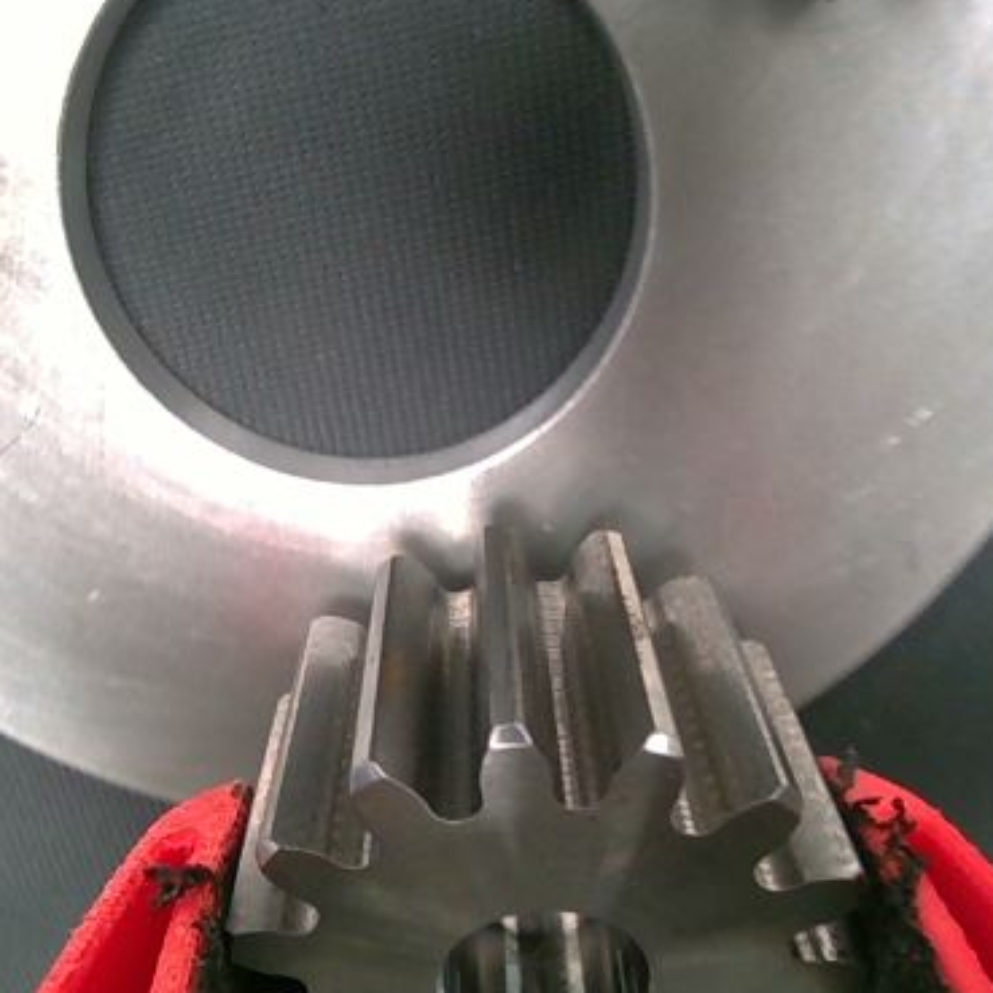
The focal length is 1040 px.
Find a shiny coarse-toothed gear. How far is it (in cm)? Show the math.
Location: (550, 870)
Opposite edges: (247, 840), (853, 854)
Size in pixels = √((853 - 247)² + (854 - 840)²) = 606 px
True size ≈ 4.5 cm
Distance from the camera = focal length × true size / size in pixels = 1040 × 4.5 / 606 = 7.7 cm
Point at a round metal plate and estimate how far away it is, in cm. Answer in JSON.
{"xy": [902, 184], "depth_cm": 8.9}
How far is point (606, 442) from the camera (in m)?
0.10
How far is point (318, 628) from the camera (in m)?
0.10
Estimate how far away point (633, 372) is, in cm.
9.7
